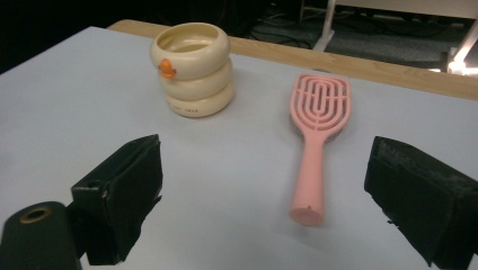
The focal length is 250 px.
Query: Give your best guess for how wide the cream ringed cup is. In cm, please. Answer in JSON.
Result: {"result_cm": 9}
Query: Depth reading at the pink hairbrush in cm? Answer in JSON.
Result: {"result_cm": 28}
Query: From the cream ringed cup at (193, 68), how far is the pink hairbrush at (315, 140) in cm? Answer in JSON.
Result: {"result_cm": 16}
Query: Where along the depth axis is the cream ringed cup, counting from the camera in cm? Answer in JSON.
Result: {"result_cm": 28}
